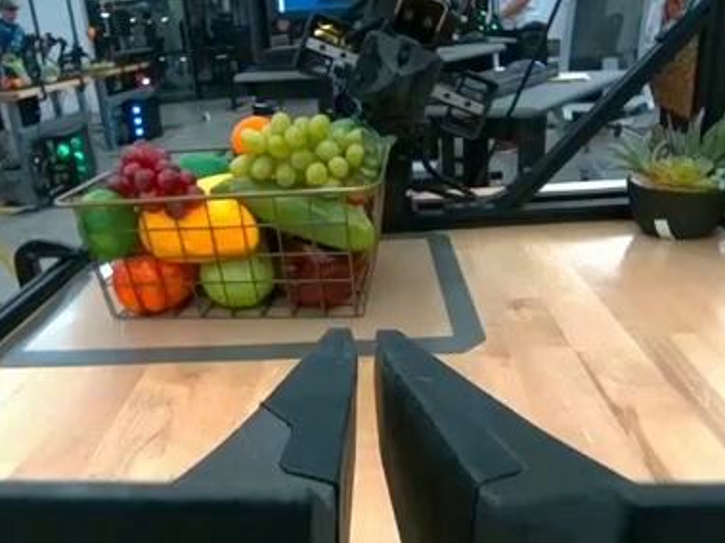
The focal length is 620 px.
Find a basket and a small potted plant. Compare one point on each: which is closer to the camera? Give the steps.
Basket: pixel (266, 253), depth ≈ 54.1 cm
Small potted plant: pixel (674, 159), depth ≈ 64.3 cm
Comparison: 54.1 < 64.3
Closer: basket
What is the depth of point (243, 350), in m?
0.504
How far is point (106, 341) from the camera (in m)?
0.541
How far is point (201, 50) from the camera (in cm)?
518.5
